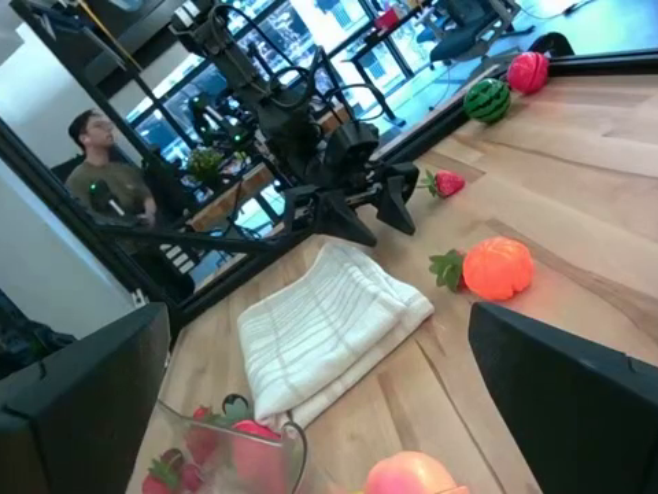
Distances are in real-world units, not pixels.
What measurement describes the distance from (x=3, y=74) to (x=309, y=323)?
4.125 meters

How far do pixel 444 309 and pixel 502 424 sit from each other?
0.132 metres

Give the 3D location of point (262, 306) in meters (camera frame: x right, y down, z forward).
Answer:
(-0.088, 0.078, 0.584)

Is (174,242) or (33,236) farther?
(33,236)

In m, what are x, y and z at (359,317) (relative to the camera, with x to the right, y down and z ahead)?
(0.027, 0.063, 0.406)

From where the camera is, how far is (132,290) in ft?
2.492

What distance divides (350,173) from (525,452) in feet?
1.565

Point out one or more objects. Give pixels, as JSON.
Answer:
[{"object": "person", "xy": [103, 162]}]

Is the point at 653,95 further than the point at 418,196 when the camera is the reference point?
No

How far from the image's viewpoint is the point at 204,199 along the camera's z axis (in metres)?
2.023

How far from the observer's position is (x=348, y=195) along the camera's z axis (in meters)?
0.551

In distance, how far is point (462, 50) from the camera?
12.072ft

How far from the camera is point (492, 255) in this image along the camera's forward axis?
0.359m

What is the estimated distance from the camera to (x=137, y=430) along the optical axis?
3.33 inches

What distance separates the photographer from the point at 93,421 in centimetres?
6.8

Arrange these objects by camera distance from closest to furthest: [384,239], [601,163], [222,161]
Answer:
[601,163], [384,239], [222,161]

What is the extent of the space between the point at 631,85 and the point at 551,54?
236mm

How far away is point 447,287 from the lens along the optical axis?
42.3 centimetres
